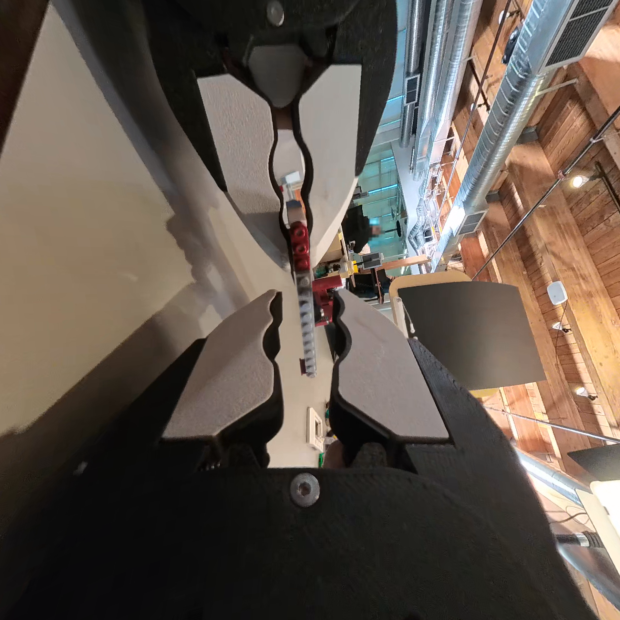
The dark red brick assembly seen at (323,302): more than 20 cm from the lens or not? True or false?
true
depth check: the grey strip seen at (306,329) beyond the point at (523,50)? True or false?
false
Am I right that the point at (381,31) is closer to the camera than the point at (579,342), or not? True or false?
true
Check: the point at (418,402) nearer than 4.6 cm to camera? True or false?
false
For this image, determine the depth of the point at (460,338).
68.5 cm
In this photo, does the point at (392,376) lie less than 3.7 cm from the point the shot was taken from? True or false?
false
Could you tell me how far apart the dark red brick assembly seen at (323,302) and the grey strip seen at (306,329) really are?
19.2 cm
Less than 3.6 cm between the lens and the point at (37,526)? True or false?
false
